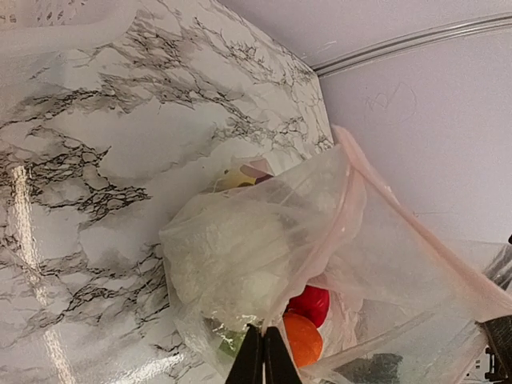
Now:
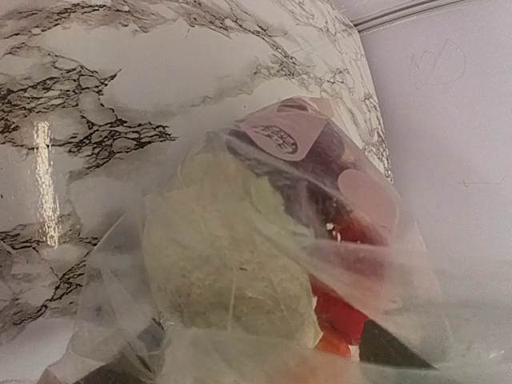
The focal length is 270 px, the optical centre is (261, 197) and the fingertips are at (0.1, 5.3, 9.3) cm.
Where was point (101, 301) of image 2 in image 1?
[100, 312]
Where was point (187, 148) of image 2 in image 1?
[160, 204]
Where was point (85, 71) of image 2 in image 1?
[85, 149]
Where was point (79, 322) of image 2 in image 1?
[85, 326]
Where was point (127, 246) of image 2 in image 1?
[118, 274]
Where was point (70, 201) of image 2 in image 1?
[80, 243]
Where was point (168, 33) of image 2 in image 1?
[144, 111]
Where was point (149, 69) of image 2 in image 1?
[131, 144]
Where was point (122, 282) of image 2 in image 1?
[115, 298]
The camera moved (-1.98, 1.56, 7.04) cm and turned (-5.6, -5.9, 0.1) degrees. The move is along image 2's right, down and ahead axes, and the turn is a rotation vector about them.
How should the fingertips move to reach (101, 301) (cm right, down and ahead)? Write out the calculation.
In image 1: (100, 312)
Lens distortion: too large to triangulate
Depth ≈ 11.9 cm
Right of the camera ≈ -8.5 cm
Down from the camera ≈ 5.5 cm
Offset = (right, down, depth) - fingertips = (-8.5, 5.5, 11.9) - (0.1, 5.3, 9.3) = (-8.6, 0.2, 2.6) cm
Between the fingers? no
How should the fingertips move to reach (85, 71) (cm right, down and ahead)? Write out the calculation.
In image 1: (85, 149)
Lens distortion: too large to triangulate
Depth ≈ 12.1 cm
Right of the camera ≈ -10.1 cm
Down from the camera ≈ -7.2 cm
Offset = (right, down, depth) - fingertips = (-10.1, -7.2, 12.1) - (0.1, 5.3, 9.3) = (-10.2, -12.5, 2.8) cm
Between the fingers? no
